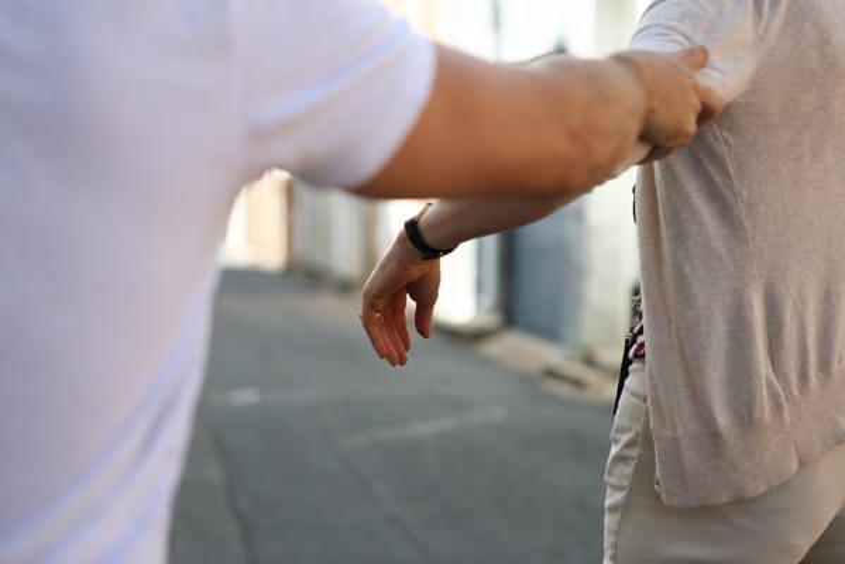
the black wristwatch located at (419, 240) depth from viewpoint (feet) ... 7.3
